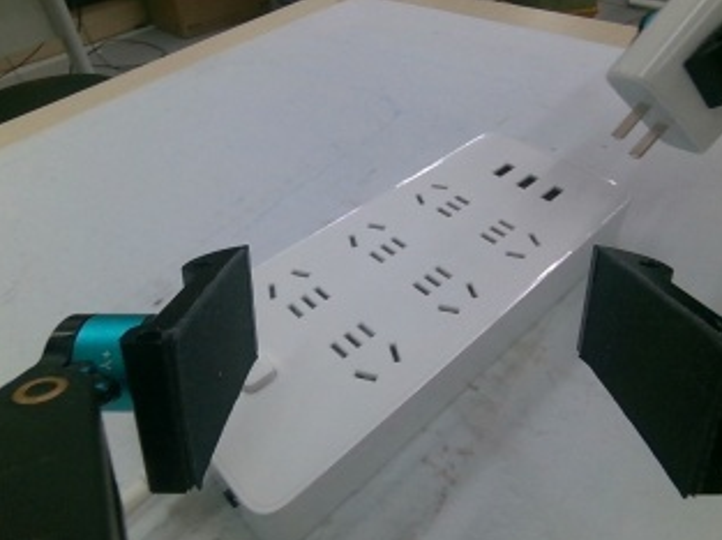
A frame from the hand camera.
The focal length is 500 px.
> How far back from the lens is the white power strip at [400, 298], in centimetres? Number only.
19.2
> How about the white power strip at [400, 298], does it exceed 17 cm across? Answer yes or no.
No
